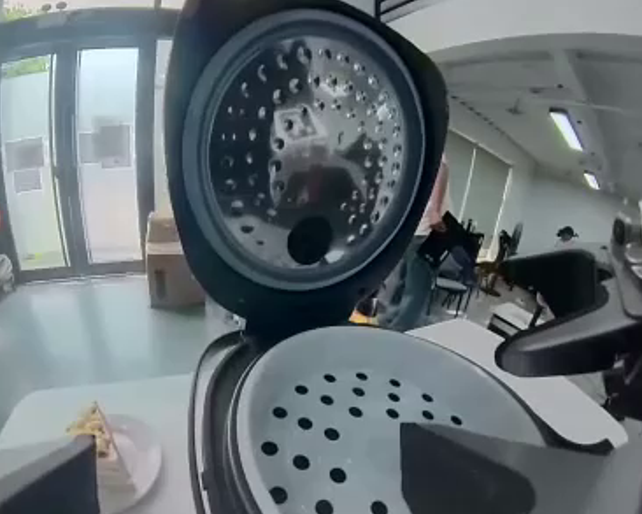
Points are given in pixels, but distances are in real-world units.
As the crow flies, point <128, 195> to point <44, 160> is 0.93 metres.
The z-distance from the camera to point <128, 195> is 2.20 metres.
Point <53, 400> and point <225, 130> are 0.48 metres apart.
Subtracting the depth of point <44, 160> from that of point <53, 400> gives -1.38 metres.
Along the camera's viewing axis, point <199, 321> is 1.83 metres out.
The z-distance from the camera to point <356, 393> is 0.22 metres.
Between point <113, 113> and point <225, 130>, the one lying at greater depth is point <113, 113>.
